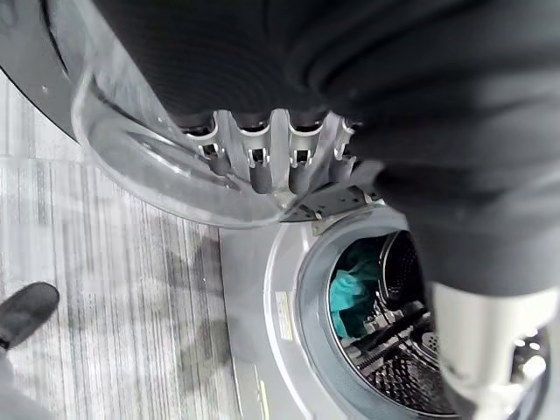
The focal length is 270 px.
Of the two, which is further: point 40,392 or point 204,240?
point 204,240

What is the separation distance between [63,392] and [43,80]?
1.765ft

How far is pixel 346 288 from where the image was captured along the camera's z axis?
0.530m

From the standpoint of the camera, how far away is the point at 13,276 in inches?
18.92

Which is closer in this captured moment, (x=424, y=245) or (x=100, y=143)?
(x=424, y=245)

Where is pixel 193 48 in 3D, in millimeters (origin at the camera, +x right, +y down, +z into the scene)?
(-23, -44, 67)

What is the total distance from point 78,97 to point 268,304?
1.400 feet

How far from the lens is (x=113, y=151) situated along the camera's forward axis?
246 millimetres

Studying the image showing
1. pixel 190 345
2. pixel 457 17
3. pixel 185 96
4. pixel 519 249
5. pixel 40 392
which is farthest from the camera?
pixel 190 345

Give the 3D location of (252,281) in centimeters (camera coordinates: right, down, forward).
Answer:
(-7.1, 11.5, 57.9)

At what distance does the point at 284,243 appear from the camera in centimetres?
50.8

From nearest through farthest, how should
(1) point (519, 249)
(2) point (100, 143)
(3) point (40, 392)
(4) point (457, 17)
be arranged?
(4) point (457, 17), (1) point (519, 249), (2) point (100, 143), (3) point (40, 392)

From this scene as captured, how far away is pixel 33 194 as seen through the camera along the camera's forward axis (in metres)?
0.515

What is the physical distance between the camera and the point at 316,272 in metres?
0.501

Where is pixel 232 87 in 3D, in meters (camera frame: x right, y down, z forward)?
(-0.016, -0.041, 0.081)

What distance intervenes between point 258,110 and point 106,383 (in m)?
0.667

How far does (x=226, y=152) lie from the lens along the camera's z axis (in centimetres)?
15.3

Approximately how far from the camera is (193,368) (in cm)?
64.8

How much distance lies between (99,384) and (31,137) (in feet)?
1.636

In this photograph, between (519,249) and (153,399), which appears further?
(153,399)

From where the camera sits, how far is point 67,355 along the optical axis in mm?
510

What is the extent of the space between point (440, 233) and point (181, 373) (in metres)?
0.706

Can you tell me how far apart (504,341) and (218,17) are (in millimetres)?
110
